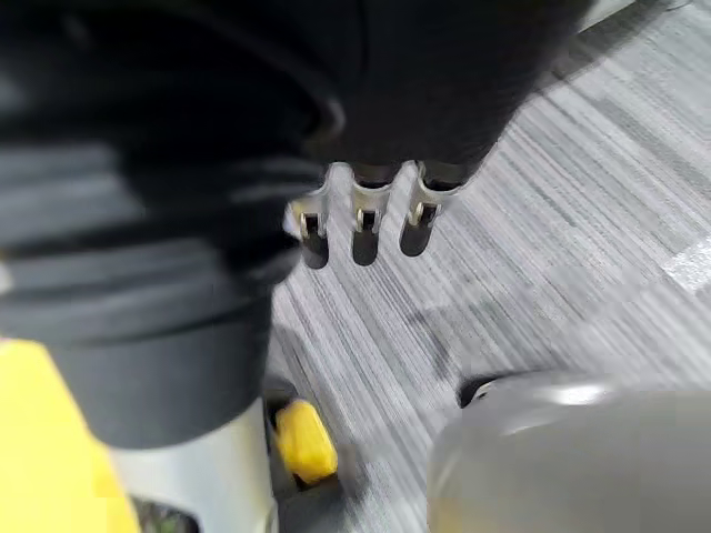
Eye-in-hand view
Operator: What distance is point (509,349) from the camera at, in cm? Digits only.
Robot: 55.3
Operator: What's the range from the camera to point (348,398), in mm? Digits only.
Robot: 607
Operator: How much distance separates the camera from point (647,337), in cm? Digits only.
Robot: 50.5
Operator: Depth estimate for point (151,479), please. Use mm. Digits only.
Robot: 66
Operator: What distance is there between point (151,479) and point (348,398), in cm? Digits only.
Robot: 57.0
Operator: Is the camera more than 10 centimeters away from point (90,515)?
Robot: yes
